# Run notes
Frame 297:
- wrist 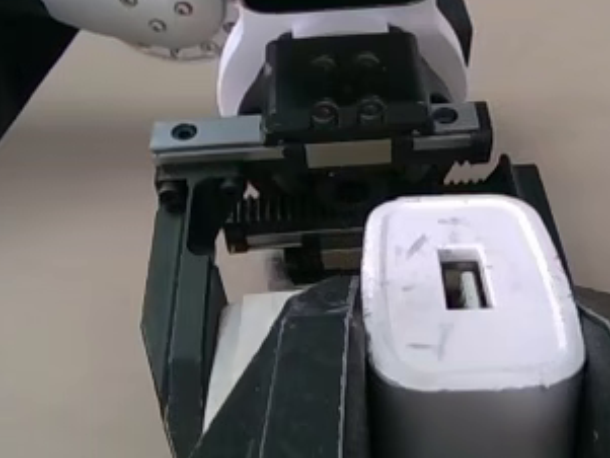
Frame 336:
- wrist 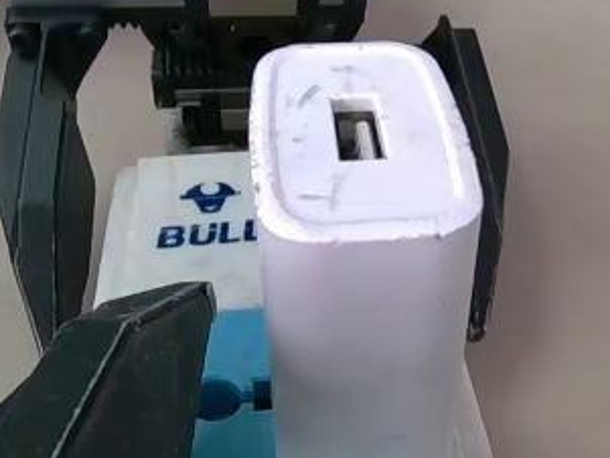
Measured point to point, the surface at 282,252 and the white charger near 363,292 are 1.0 centimetres apart.
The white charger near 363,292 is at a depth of 9.0 centimetres.
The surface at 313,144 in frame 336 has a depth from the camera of 10.0 centimetres.
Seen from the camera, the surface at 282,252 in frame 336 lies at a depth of 8.8 centimetres.
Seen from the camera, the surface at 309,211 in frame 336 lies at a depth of 9.0 centimetres.
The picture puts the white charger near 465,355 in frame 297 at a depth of 7.6 centimetres.
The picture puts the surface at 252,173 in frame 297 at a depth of 17.8 centimetres.
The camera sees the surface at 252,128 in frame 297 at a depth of 17.6 centimetres.
